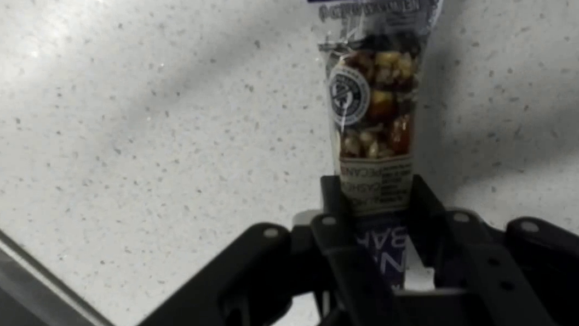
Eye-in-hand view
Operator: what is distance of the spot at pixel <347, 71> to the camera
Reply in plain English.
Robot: Maybe 126 millimetres.
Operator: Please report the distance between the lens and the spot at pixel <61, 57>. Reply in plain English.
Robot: The spot at pixel <61, 57> sits about 189 millimetres away.
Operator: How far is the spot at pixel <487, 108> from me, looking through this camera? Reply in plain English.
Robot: 173 millimetres.
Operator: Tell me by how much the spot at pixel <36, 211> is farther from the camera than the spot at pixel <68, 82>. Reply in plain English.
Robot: Estimated 43 millimetres.
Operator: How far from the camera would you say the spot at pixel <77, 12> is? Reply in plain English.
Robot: It's about 178 millimetres away.
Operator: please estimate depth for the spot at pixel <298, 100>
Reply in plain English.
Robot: That's 183 millimetres.
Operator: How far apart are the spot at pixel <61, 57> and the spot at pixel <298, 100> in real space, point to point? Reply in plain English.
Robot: Close to 112 millimetres.
